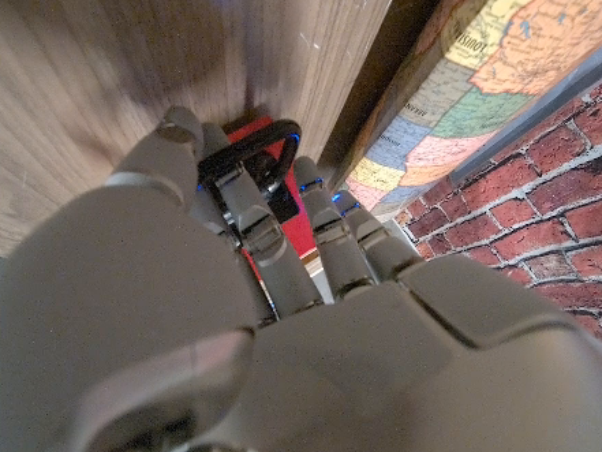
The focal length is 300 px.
Q1. Does the camera see the spot at x=593, y=33 at a greater distance than the spot at x=445, y=230?
[A] No
[B] Yes
A1. A

Q2. Compared with the spot at x=22, y=146, is the spot at x=593, y=134 farther from the camera?
[A] Yes
[B] No
A2. A

Q3. Taking the spot at x=255, y=213 as the reference, how far behind it is the spot at x=511, y=107 in depth?
[A] 4.5 cm
[B] 7.0 cm
[C] 17.2 cm
[D] 11.0 cm
A3. B

Q4. For this image, determine the depth of the spot at x=530, y=187.
[A] 31.3 cm
[B] 15.0 cm
[C] 136.5 cm
[D] 65.3 cm
A4. D

Q5. Estimate the true distance between the spot at x=445, y=230 and the spot at x=593, y=33.
[A] 84.5 cm
[B] 161.3 cm
[C] 307.8 cm
[D] 587.4 cm
A5. A

